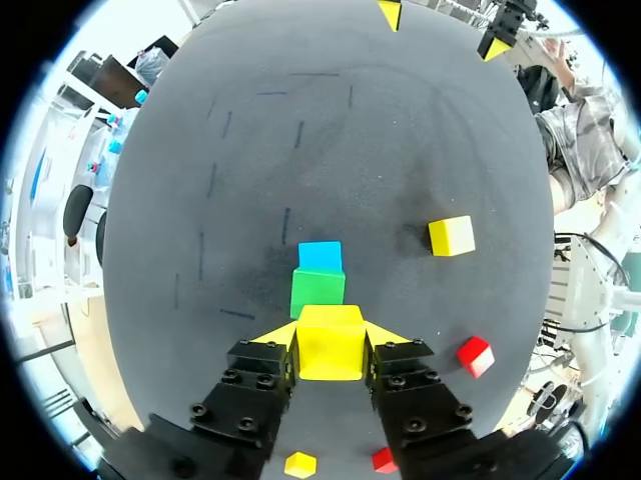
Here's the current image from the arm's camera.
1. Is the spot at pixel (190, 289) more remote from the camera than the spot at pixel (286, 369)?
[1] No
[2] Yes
[2] Yes
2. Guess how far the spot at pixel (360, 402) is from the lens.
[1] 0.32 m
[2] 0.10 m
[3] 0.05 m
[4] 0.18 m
[4] 0.18 m
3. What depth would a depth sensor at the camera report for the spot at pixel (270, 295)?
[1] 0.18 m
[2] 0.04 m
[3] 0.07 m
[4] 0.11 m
[1] 0.18 m
